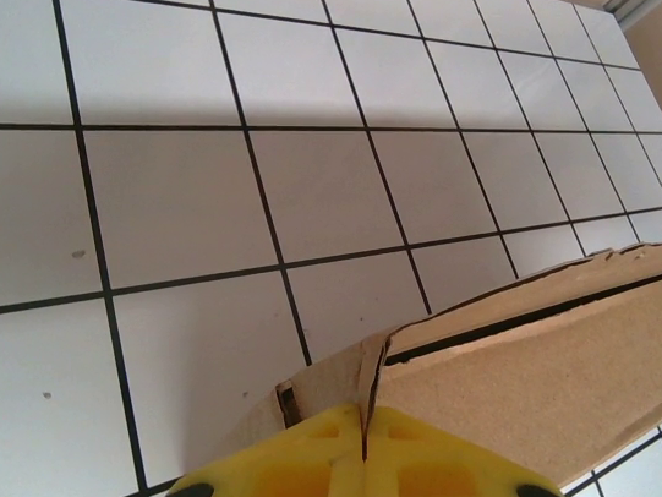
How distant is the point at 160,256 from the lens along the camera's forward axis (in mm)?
274

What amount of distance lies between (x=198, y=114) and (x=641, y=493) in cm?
43.3

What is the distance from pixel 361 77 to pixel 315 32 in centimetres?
5.2

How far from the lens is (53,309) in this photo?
0.794 feet

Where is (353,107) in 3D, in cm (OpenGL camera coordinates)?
(1.8, 11.1, -38.1)

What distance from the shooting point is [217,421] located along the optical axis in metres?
0.25

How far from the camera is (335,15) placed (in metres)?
0.41

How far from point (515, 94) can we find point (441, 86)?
0.334 feet

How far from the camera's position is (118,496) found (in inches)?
8.84

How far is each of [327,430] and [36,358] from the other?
20.5 cm

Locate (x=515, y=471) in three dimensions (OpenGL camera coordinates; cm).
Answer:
(2.6, -3.2, -6.6)

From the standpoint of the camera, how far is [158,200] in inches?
11.24

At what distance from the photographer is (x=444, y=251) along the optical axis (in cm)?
36.7

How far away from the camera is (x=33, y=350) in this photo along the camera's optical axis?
0.23 meters

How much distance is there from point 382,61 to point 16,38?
26.3cm

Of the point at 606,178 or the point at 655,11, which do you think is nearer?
the point at 606,178

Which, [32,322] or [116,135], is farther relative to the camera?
[116,135]

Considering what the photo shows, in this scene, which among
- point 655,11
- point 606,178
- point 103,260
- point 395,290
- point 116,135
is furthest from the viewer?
point 655,11

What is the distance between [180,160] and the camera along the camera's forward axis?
0.987 ft

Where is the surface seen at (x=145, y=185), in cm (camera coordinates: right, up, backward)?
(-10.8, 3.6, -28.5)

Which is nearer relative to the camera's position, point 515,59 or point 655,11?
point 515,59

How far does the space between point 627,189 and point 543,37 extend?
0.662ft

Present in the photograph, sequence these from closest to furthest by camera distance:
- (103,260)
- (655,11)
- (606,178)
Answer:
(103,260) → (606,178) → (655,11)
